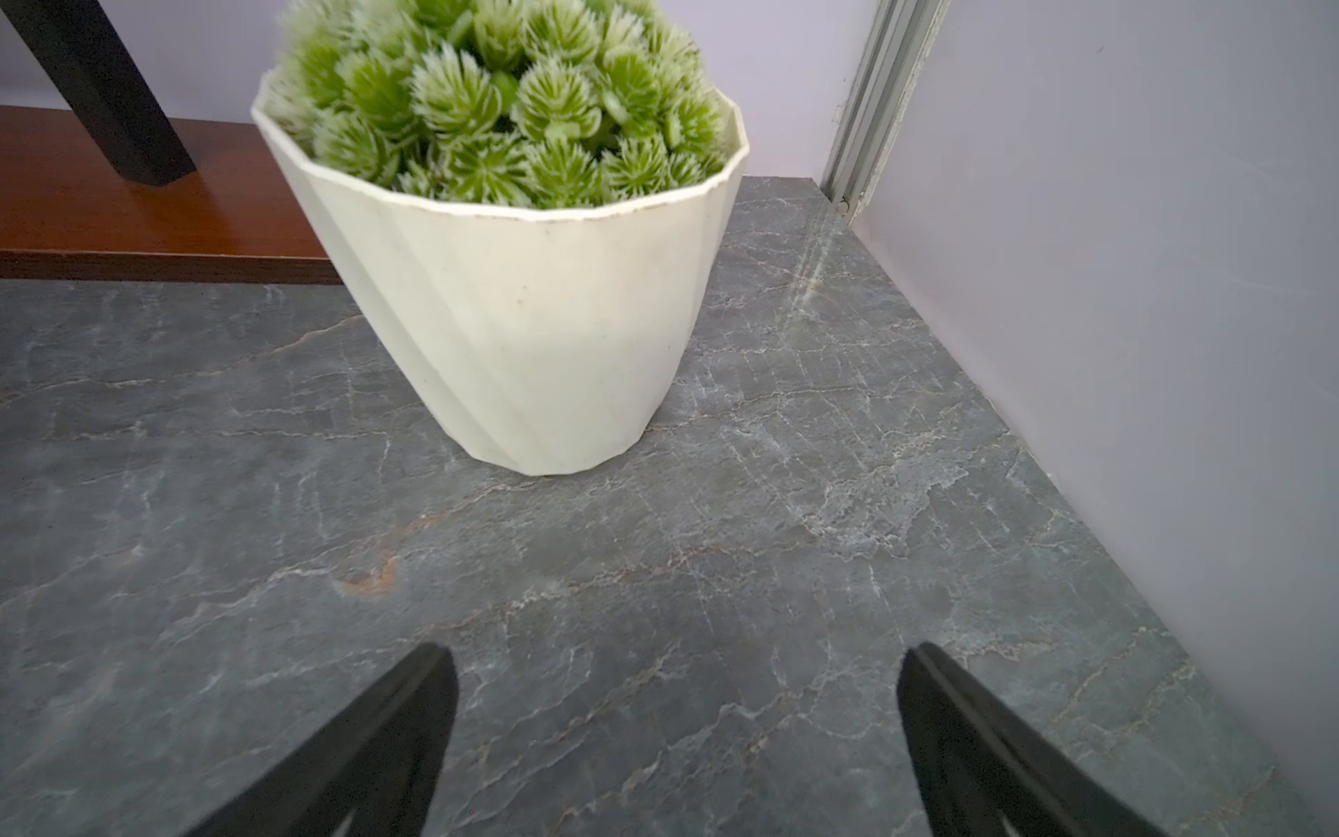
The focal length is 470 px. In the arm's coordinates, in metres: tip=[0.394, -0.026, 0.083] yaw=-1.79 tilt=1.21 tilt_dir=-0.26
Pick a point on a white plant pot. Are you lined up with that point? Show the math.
White plant pot: pixel (528, 326)
Going straight down, the gripper lands at: (644, 750)
Offset right in the picture ≈ -0.040 m
Offset up in the picture ≈ 0.071 m
Picture right, in the arm's axes = (cos(yaw), sin(yaw)) = (cos(-1.79), sin(-1.79)) = (-0.217, -0.976)
Picture up, in the arm's axes = (-sin(yaw), cos(yaw)) = (0.976, -0.217)
Move = offset right × picture right + offset up × picture up = -0.040 × (-0.217, -0.976) + 0.071 × (0.976, -0.217) = (0.078, 0.024) m
Target = tip + move = (0.394, -0.026) + (0.078, 0.024) = (0.472, -0.002) m
Distance to move = √(0.078² + 0.024²) = 0.082 m
Lined up (within 0.02 m)? 0.082 ≥ 0.02, so no
